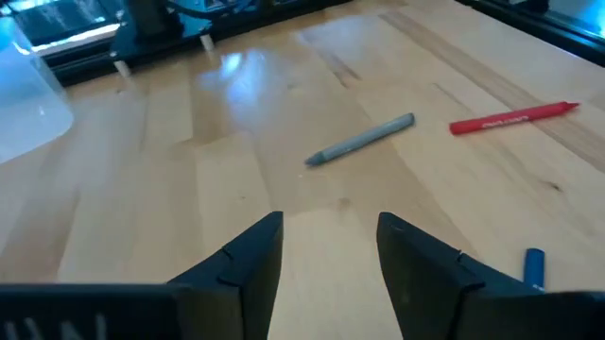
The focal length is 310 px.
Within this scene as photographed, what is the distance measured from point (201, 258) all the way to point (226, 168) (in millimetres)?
73

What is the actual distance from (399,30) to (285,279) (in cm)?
29.5

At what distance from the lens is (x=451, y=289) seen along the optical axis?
62 millimetres

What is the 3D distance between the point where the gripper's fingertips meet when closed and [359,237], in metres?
0.069

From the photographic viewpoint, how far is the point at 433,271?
68mm

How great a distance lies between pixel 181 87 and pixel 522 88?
1.038ft

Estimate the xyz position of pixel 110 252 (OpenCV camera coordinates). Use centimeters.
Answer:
(-12.5, 5.1, 19.5)

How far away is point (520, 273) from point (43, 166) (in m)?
0.364

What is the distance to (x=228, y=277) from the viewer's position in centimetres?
6.0

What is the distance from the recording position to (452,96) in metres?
0.243

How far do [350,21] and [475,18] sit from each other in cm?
13.7

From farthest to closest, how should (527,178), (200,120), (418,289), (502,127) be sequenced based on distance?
1. (200,120)
2. (502,127)
3. (527,178)
4. (418,289)

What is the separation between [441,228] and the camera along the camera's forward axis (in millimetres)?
169

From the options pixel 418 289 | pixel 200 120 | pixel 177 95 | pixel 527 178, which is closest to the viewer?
pixel 418 289

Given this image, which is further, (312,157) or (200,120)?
(200,120)

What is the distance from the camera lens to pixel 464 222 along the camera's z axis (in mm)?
169

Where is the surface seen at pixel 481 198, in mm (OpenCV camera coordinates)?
(103, 15, 177)

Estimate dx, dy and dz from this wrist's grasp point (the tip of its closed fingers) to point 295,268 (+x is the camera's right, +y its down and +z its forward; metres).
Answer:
(-0.016, 0.033, 0.057)

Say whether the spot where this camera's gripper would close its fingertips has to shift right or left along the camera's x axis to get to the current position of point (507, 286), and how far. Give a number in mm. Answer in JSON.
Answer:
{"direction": "right", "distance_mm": 29}

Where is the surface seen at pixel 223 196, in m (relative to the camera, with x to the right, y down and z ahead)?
(-0.056, 0.016, 0.211)

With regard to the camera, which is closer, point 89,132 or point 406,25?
point 89,132

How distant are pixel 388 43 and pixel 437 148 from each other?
16.1cm

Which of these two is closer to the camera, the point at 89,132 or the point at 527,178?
the point at 527,178

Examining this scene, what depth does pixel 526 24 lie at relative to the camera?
296mm

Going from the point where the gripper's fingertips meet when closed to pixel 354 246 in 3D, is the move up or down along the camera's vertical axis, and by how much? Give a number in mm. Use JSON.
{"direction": "down", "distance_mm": 22}

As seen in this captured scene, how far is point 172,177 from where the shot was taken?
0.767 ft

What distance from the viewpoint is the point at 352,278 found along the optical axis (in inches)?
6.24
